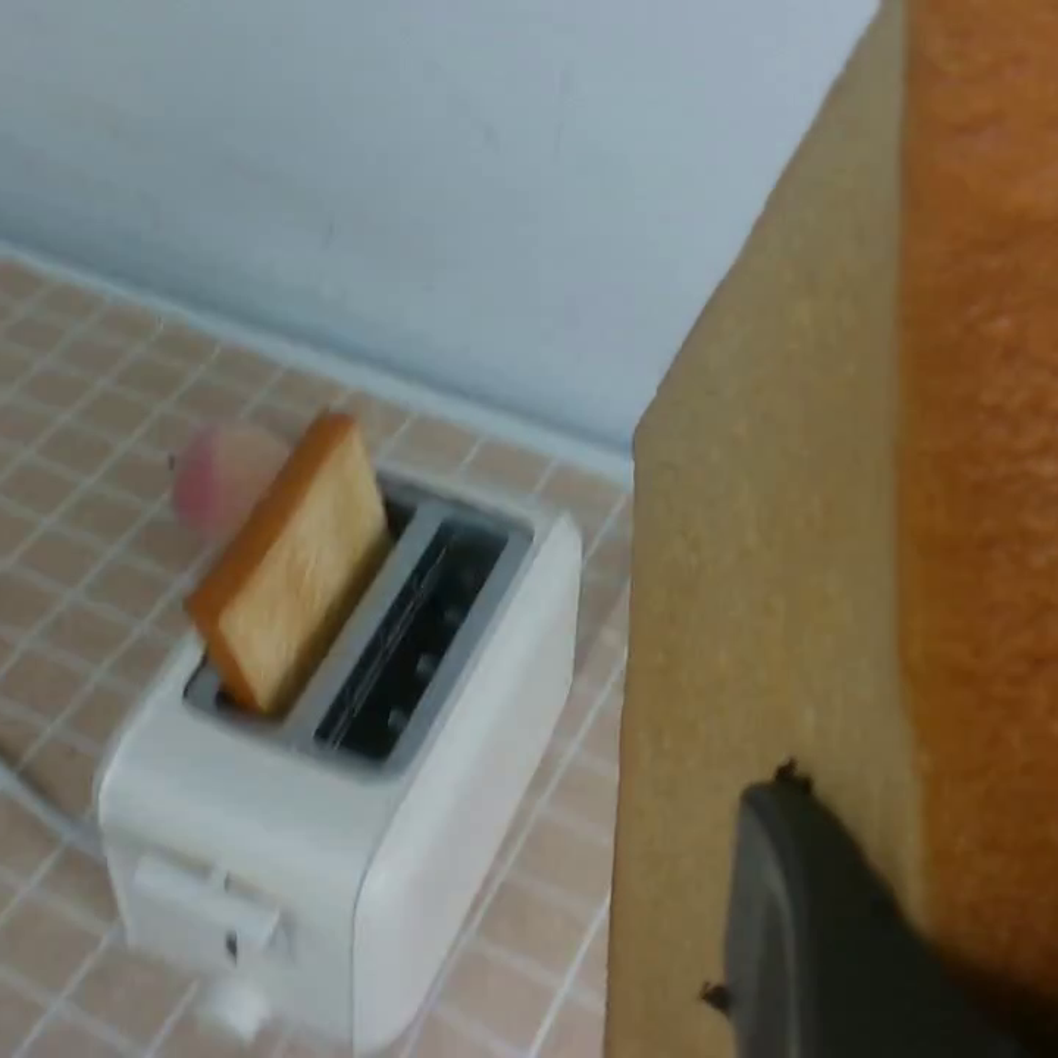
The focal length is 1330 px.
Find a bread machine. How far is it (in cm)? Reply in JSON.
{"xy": [346, 795], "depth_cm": 46.8}
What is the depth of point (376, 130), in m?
0.739
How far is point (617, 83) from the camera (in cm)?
64.3
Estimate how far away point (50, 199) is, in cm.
92.9
